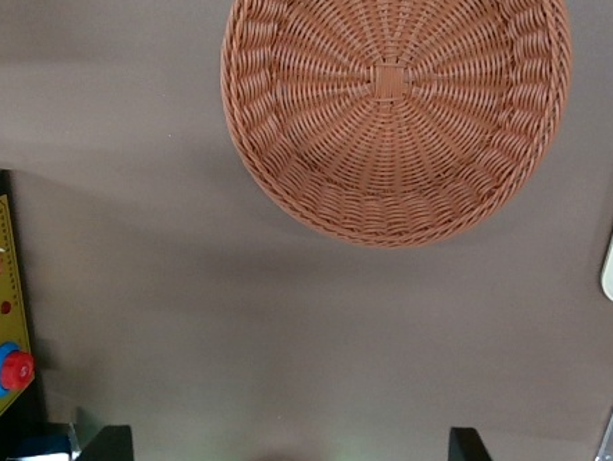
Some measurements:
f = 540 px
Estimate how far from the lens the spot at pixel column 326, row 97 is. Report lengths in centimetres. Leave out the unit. 50.7
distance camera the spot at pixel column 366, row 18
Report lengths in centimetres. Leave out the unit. 48.0
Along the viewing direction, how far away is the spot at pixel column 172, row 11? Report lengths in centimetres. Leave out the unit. 50.8
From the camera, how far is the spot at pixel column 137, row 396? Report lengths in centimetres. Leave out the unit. 66.7
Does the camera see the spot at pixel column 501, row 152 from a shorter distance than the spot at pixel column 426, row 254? yes
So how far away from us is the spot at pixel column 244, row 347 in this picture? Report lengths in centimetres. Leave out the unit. 62.7
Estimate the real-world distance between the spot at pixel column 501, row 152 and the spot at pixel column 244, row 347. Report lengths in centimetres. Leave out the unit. 35.5
